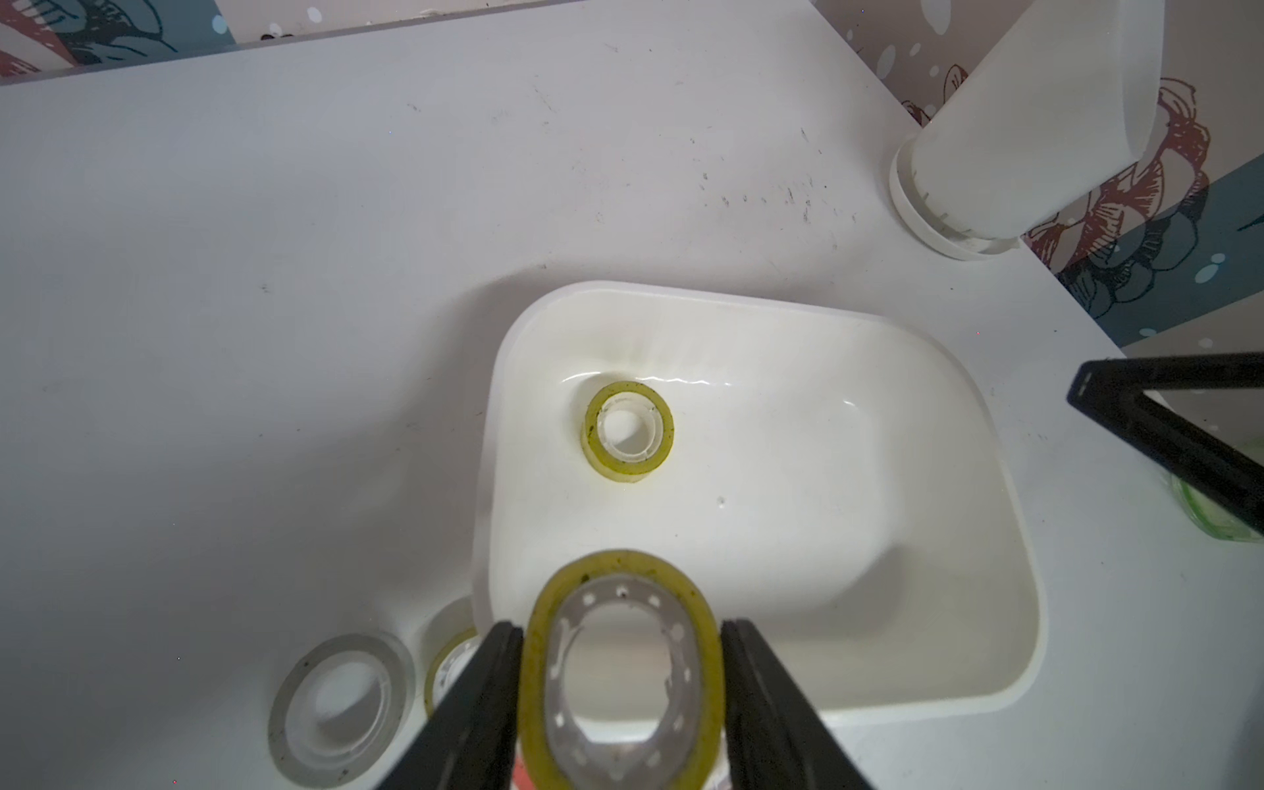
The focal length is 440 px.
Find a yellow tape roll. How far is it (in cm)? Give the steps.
Position in the image: (625, 465)
Opposite edges: (627, 381), (627, 481)
Apparent size = 481 - 381 = 100 px
Actual size ~ 5.0 cm
Distance from the camera = focal length * actual size / apparent size = 440 * 5.0 / 100 = 22.0 cm
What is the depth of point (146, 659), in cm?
17.4
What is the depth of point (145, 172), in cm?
24.7
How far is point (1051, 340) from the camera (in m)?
0.358
